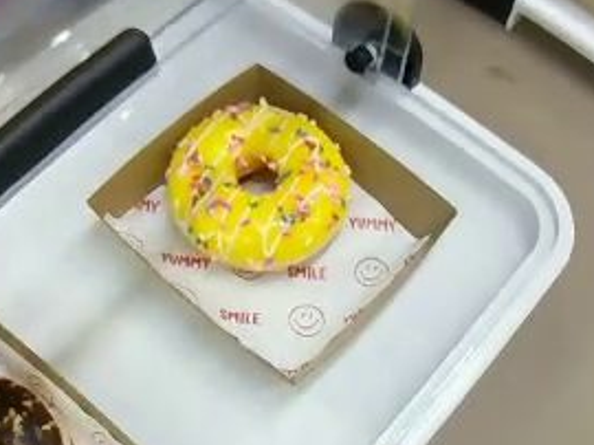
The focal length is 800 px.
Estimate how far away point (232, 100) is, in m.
0.424
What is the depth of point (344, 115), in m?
0.439
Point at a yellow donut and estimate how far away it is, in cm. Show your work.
Location: (249, 230)
Edges: (197, 126), (320, 249)
Size in the image = √((320 − 197)² + (249 − 126)²) = 174 px
Real size ≈ 9.0 cm
Depth = focal length × real size ÷ size in the image = 800 × 9.0 ÷ 174 = 41.4 cm
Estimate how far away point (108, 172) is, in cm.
43.2
